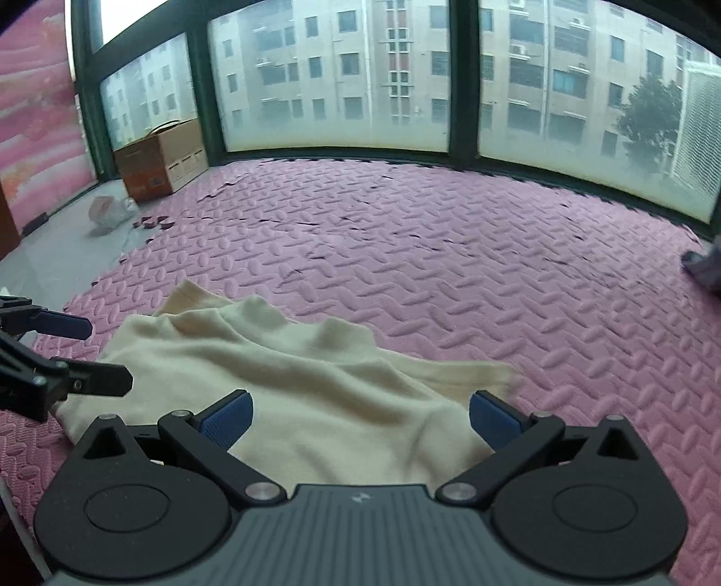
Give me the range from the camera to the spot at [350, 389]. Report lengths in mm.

177 mm

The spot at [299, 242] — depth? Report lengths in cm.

36 cm

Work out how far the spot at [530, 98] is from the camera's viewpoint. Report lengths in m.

0.45 m

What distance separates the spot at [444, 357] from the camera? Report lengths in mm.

222 mm

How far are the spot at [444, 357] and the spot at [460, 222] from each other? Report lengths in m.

0.22 m

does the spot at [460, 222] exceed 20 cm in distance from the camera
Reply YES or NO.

YES

